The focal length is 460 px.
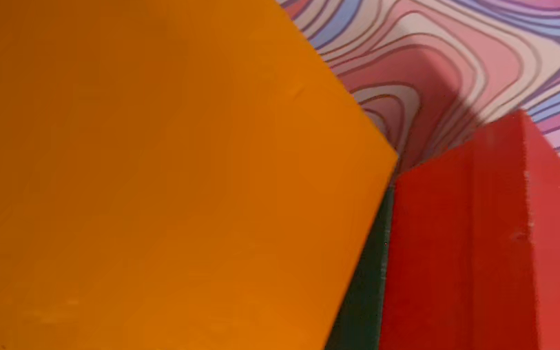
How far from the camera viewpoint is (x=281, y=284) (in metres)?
0.28

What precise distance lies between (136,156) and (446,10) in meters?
0.32

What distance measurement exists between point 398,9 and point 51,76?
0.31m

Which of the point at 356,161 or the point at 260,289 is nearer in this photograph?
the point at 260,289

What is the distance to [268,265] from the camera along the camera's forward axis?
0.28 metres

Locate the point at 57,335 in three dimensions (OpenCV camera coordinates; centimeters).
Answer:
(-8.8, 6.2, 20.4)

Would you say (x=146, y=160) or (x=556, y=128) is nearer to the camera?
(x=146, y=160)

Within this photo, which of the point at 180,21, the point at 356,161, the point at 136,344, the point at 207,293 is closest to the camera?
the point at 136,344

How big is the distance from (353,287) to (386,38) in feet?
0.80

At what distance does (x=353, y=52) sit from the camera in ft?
1.59

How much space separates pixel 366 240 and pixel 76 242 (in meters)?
0.21

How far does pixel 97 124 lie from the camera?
0.810ft

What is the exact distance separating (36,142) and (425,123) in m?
0.40

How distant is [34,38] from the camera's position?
0.24 m

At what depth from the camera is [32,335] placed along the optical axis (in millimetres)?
199

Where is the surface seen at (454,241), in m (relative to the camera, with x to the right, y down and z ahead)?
(0.116, 0.041, 0.290)

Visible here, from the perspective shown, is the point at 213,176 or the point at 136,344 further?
the point at 213,176

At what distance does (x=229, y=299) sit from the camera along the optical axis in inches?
9.96

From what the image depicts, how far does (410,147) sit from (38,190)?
1.381 feet

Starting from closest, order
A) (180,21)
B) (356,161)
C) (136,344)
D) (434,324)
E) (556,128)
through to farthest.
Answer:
(136,344), (434,324), (180,21), (356,161), (556,128)

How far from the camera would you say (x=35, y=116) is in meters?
0.23

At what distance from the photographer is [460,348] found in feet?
0.80

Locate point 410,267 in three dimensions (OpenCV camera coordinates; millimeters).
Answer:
(94, 62, 313)
